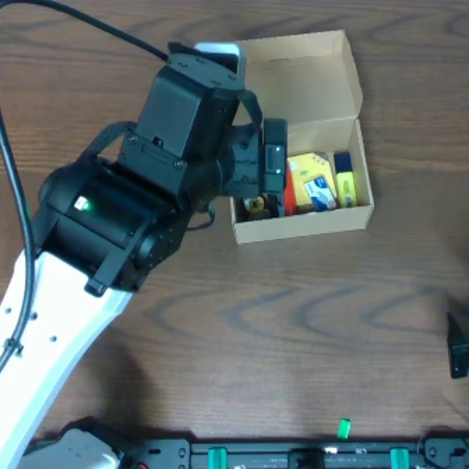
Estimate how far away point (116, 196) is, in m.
0.402
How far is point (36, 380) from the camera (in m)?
0.388
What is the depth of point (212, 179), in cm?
50.5
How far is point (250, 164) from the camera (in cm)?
55.2
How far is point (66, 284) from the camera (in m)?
0.390
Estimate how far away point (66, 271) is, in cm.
39.2
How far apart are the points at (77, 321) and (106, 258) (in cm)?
4.2
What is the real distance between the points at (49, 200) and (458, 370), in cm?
53.7
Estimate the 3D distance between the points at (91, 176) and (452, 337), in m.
0.493
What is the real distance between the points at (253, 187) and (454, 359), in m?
0.349
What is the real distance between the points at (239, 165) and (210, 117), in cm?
12.3
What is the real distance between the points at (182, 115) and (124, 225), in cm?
8.1
